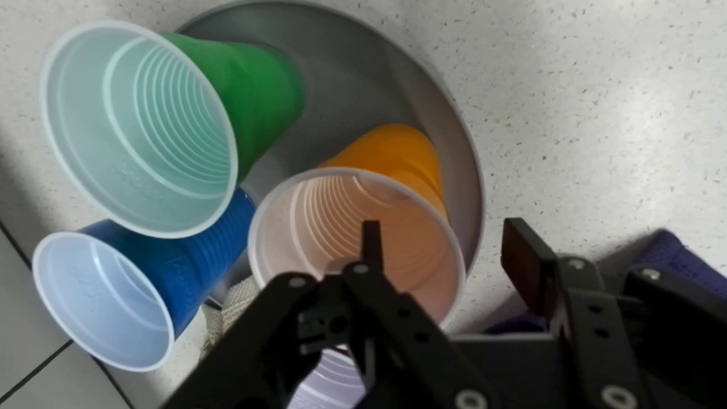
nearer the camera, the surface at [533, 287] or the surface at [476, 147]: surface at [533, 287]
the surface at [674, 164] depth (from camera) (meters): 0.236
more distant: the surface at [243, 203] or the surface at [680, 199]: surface at [243, 203]
